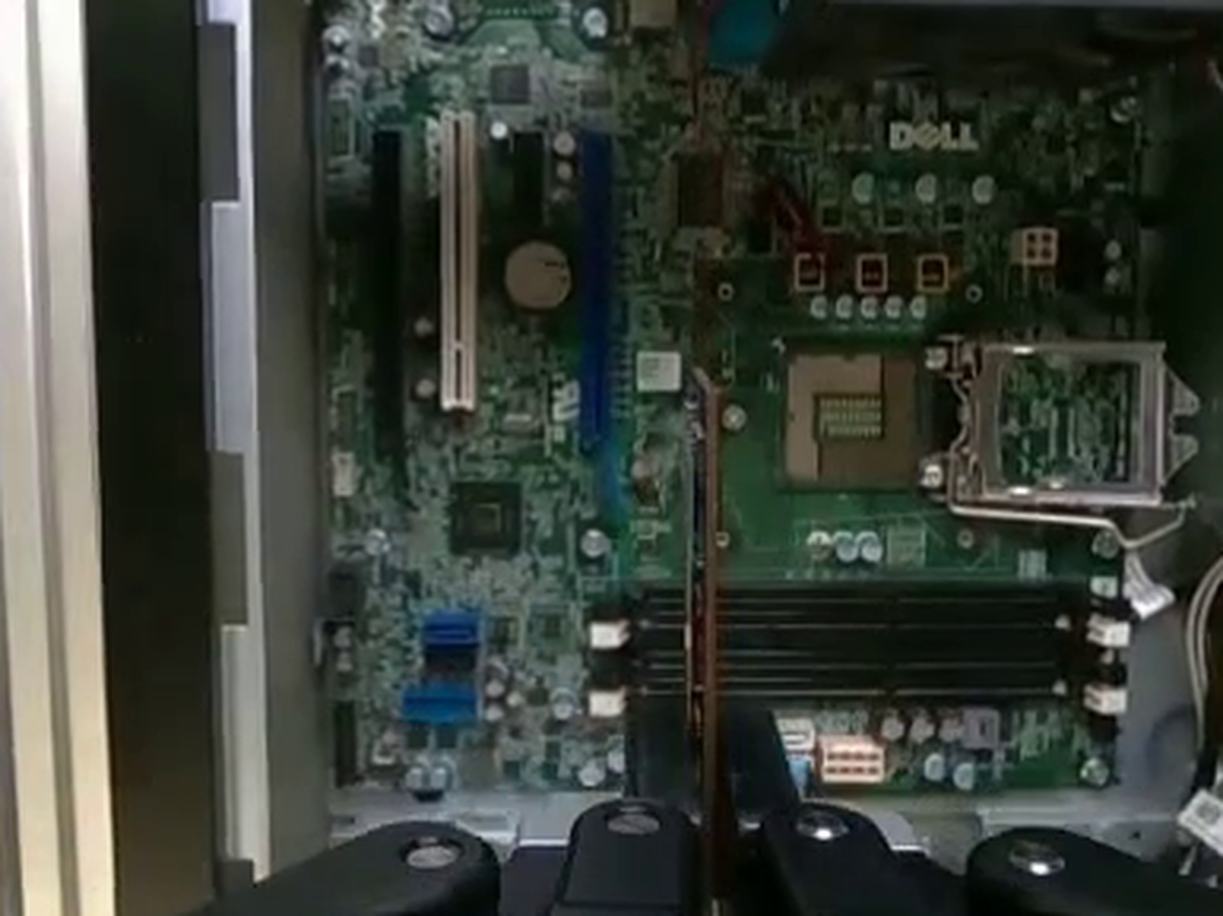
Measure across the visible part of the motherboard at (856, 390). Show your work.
Physical size ≈ 23.9 cm
Opposite edges: (332, 393), (1156, 389)
Size in pixels = √((1156 - 332)² + (393 - 389)²) = 824 px
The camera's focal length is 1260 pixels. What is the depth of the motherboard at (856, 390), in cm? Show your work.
Depth = focal length · physical size / size in pixels = 1260 · 23.9 / 824 = 36.5 cm
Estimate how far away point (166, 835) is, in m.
0.228
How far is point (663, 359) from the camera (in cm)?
37.4
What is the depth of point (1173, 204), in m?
0.373
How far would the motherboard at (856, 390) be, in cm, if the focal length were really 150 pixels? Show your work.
Depth = focal length · physical size / size in pixels = 150 · 23.9 / 824 = 4.4 cm
